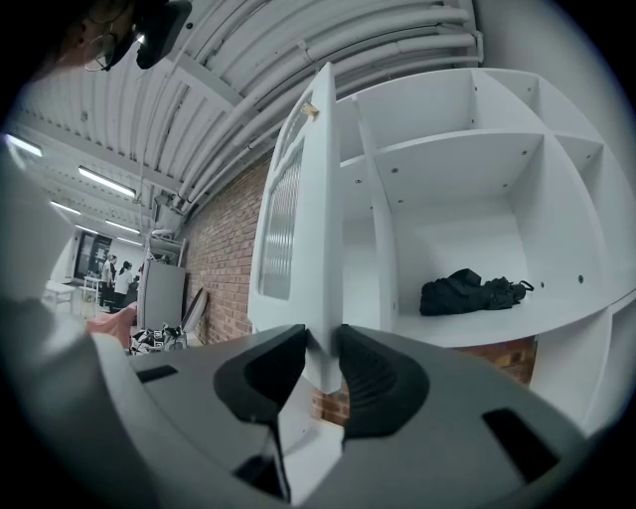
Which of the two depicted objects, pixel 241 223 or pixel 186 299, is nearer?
pixel 241 223

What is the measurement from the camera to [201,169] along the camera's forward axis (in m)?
1.343

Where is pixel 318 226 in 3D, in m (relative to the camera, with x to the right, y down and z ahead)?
(-0.002, -0.022, 0.121)

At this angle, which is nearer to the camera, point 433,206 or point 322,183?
point 322,183

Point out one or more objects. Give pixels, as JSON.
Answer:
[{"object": "door", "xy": [296, 200]}, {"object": "shelves", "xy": [467, 146]}]

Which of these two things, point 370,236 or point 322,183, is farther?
point 370,236

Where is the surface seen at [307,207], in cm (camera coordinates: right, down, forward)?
(-1.2, -4.2, 13.4)

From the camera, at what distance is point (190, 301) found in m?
1.429

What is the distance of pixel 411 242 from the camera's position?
0.388m

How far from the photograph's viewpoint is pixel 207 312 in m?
1.116

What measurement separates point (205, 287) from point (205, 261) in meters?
0.288

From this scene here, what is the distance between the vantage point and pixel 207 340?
40.99 inches

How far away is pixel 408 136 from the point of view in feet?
1.411

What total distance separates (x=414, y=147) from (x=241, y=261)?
1051 millimetres

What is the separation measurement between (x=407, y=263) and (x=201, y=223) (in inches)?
96.93

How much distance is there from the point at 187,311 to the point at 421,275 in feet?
5.420

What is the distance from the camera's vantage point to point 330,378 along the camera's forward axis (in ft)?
0.313

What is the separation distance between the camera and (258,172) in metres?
1.170
